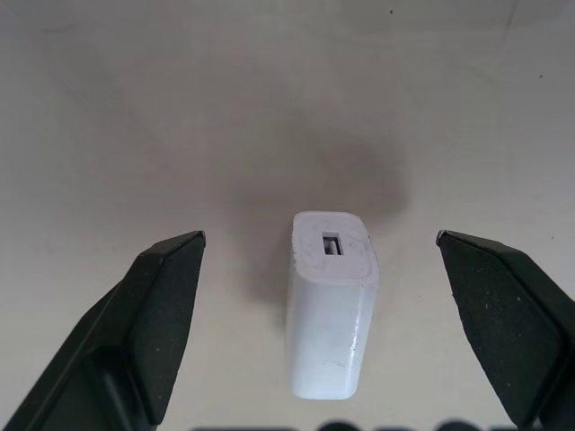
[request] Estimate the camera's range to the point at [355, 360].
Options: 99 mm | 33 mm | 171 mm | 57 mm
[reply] 99 mm
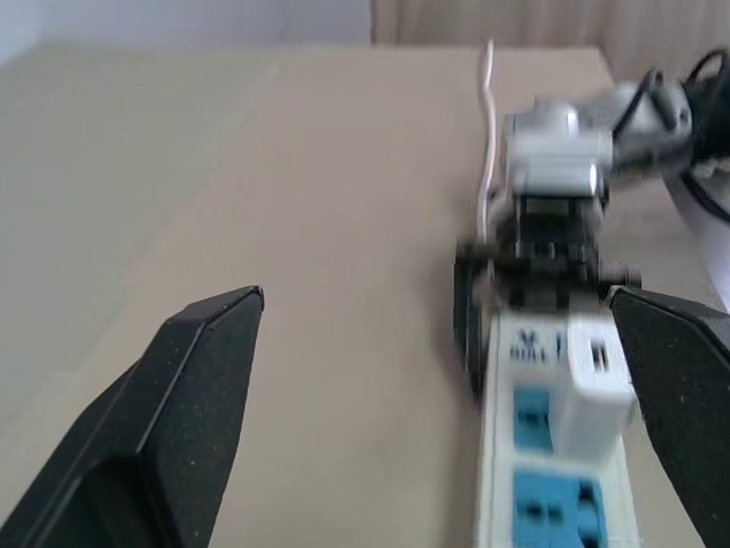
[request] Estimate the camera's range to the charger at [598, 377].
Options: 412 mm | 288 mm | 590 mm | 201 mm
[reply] 201 mm
